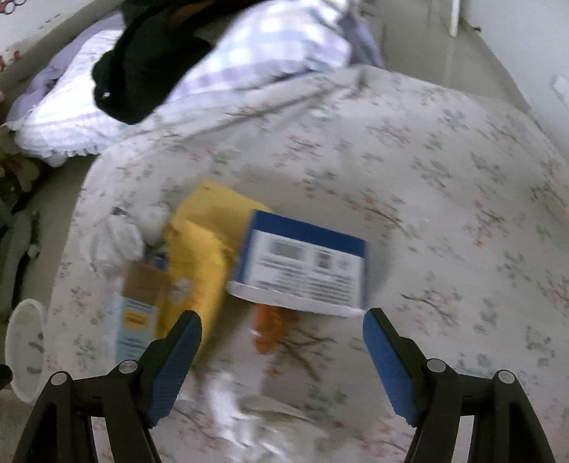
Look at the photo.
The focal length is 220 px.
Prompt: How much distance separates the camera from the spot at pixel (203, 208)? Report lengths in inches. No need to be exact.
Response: 7 in

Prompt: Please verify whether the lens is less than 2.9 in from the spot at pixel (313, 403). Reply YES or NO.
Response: NO

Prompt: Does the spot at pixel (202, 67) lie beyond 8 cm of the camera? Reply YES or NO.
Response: YES

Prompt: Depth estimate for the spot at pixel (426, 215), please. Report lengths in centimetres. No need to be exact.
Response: 18 cm

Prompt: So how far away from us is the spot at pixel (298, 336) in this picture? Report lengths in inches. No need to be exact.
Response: 6 in

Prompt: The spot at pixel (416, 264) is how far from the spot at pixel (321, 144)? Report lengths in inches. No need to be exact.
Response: 6 in

